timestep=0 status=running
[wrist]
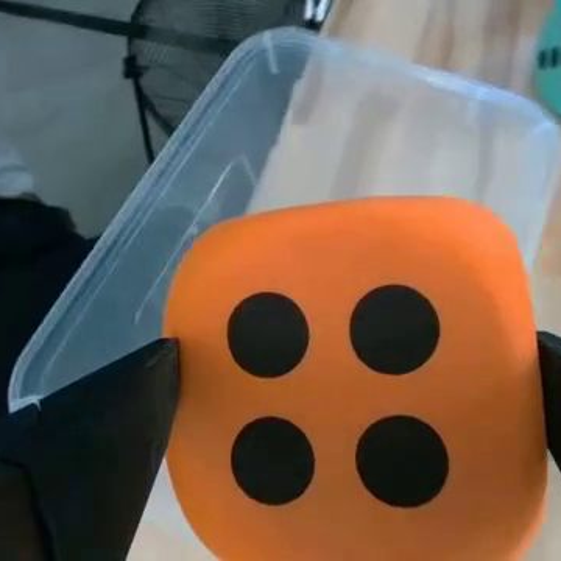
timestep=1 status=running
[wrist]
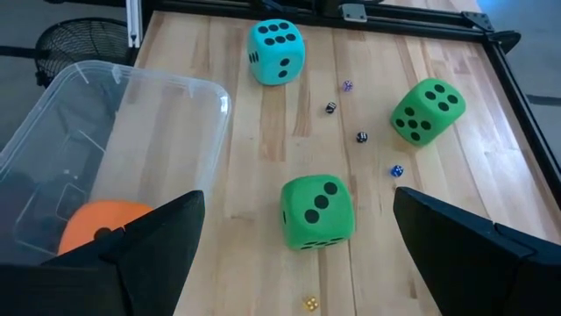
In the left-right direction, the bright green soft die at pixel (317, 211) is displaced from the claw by 3 cm right.
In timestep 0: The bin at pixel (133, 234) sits 18 cm from the gripper's fingertips.
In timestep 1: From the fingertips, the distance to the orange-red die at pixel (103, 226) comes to 27 cm.
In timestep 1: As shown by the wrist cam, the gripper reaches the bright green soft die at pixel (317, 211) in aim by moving down.
